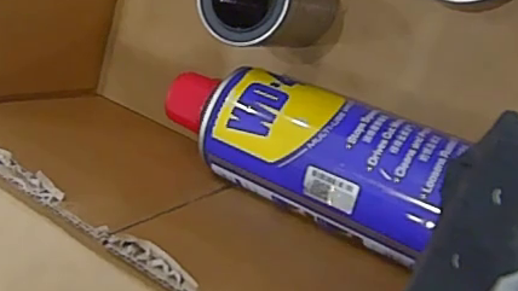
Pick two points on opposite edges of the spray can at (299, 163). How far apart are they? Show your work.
Actual size ≈ 6.2 cm
Endpoints: (282, 205), (329, 92)
Size in pixels = √((329 − 282)² + (205 − 92)²) = 122 px
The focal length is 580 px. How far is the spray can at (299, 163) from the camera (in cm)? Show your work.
Depth = focal length × actual size ÷ size in pixels = 580 × 6.2 ÷ 122 = 29.5 cm
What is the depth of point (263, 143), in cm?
29.3
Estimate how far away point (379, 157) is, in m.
0.265
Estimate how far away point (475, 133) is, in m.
0.293
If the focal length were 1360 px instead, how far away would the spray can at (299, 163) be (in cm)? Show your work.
Depth = focal length × actual size ÷ size in pixels = 1360 × 6.2 ÷ 122 = 69.1 cm
